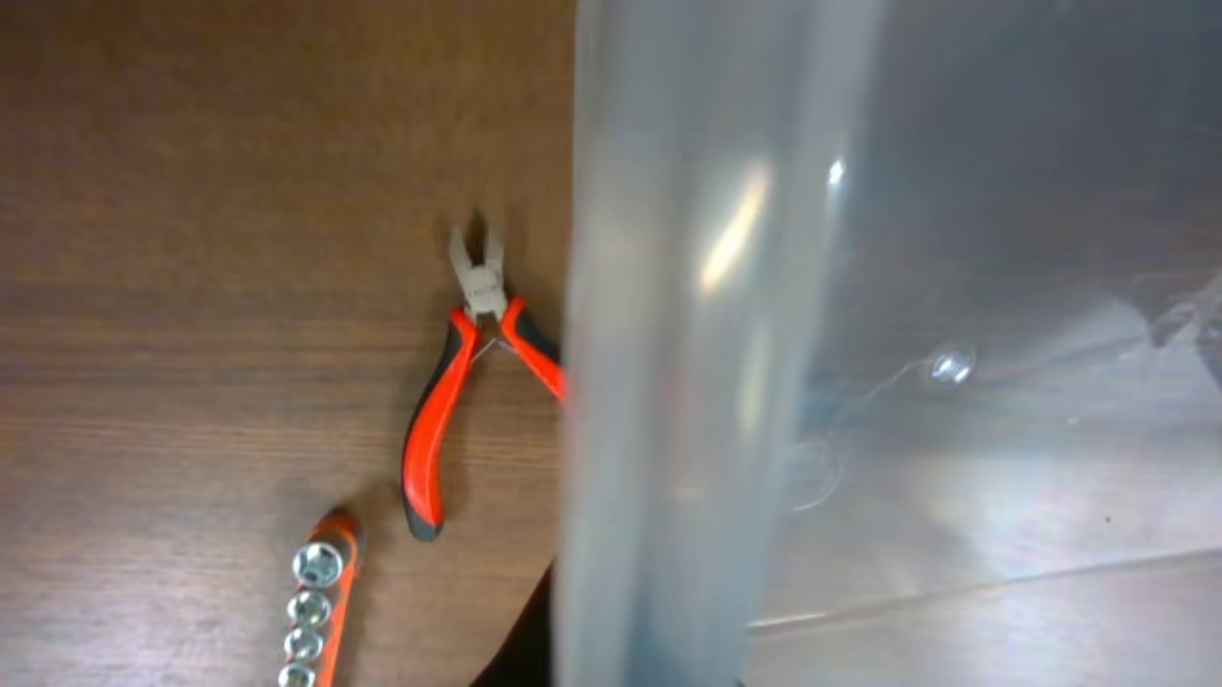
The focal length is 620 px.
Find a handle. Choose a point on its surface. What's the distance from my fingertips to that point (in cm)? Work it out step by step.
Where the fingertips would meet: pixel (607, 563), depth ≈ 9.5 cm
Handle: pixel (430, 418), depth ≈ 20.9 cm
Ahead = object depth - fingertip depth = 20.9 - 9.5 = 11.4 cm
Right of the fingertips ≈ -6.1 cm
Down from the fingertips ≈ -0.9 cm
Straight-line distance = √(ahead² + right² + down²) = √(11.4² + (-6.1)² + (-0.9)²) = 13.0 cm
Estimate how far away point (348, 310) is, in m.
0.215
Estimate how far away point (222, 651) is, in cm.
23.2
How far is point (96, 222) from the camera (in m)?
0.208
